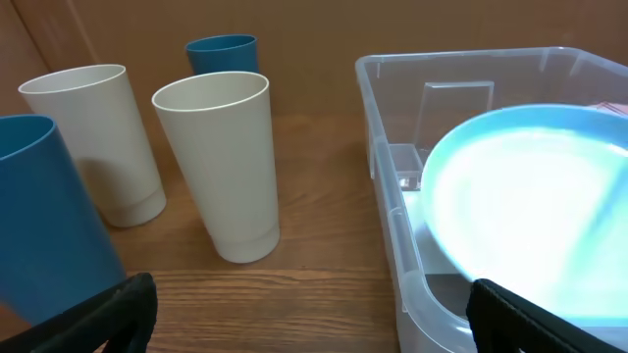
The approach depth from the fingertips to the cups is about 15.0 centimeters.
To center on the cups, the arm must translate left.
